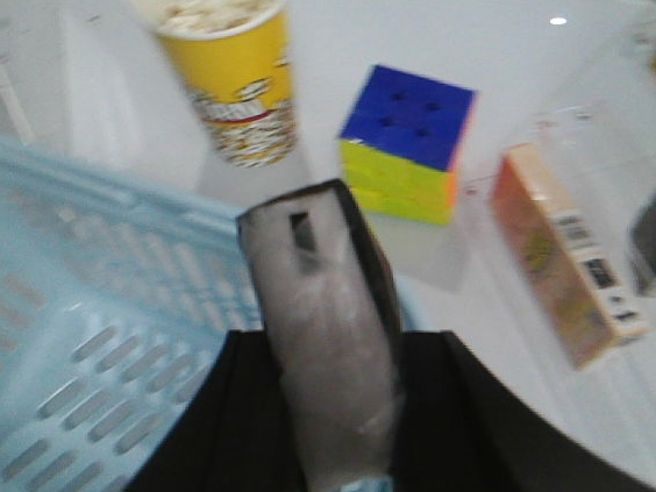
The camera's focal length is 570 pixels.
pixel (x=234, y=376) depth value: 10.1 centimetres
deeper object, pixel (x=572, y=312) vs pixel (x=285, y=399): pixel (x=572, y=312)
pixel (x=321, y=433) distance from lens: 9.7 centimetres
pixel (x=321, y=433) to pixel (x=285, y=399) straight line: 0.8 centimetres
